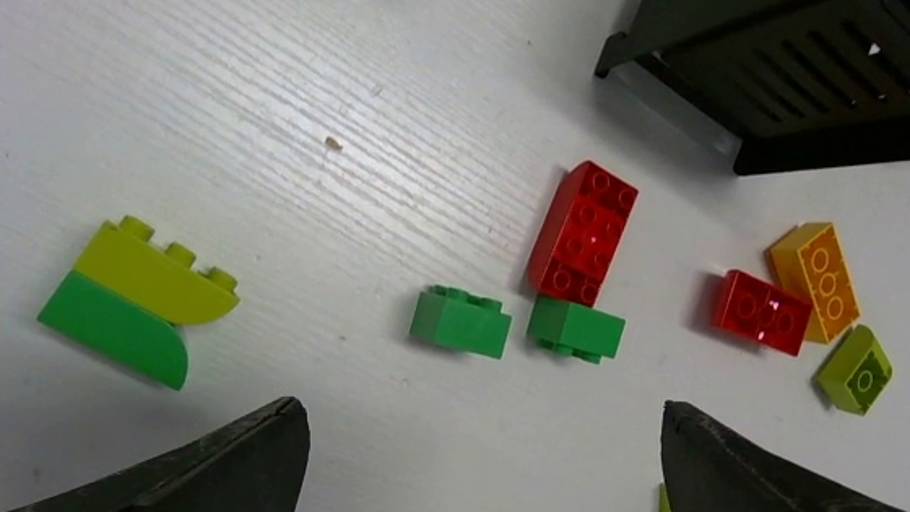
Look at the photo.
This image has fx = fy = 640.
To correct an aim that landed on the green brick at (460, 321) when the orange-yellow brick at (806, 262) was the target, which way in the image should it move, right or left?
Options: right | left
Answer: right
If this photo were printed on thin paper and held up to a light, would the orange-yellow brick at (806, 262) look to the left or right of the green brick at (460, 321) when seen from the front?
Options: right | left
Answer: right
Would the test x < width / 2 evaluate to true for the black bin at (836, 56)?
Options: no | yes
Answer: no
